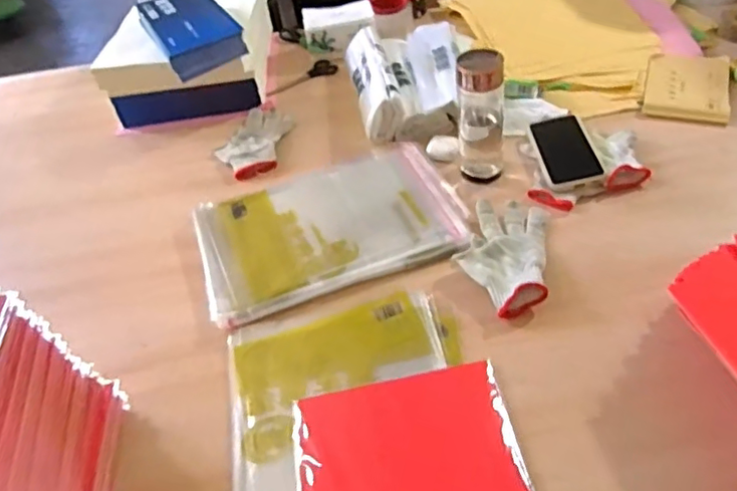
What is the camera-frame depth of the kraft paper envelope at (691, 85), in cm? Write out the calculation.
Edges: (642, 90), (730, 90)
True size parallel to the image plane ≈ 15.1 cm
Size in the image = 730 - 642 = 88 px
Focal length ≈ 600 px
Distance from the camera = focal length * true size / size in the image = 600 * 15.1 / 88 = 103.0 cm
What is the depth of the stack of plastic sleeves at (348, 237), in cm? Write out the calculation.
Edges: (203, 274), (460, 198)
True size parallel to the image plane ≈ 38.2 cm
Size in the image = sqrt((460 - 203)^2 + (274 - 198)^2) = 268 px
Distance from the camera = focal length * true size / size in the image = 600 * 38.2 / 268 = 85.5 cm
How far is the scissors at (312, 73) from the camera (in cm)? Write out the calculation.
Edges: (267, 93), (338, 66)
True size parallel to the image plane ≈ 15.1 cm
Size in the image = sqrt((338 - 267)^2 + (93 - 66)^2) = 76 px
Distance from the camera = focal length * true size / size in the image = 600 * 15.1 / 76 = 119.2 cm
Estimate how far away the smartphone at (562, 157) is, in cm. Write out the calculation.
Edges: (555, 117), (578, 188)
True size parallel to the image plane ≈ 11.2 cm
Size in the image = sqrt((578 - 555)^2 + (188 - 117)^2) = 75 px
Distance from the camera = focal length * true size / size in the image = 600 * 11.2 / 75 = 89.6 cm
